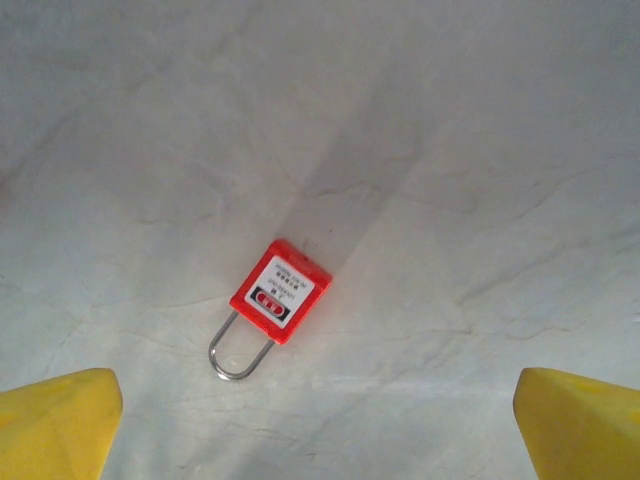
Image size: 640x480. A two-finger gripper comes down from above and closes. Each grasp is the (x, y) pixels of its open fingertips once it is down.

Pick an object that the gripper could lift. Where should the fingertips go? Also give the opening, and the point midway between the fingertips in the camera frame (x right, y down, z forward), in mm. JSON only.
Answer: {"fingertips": [[243, 256], [326, 320]], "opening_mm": 60, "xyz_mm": [-17, 27, 226]}

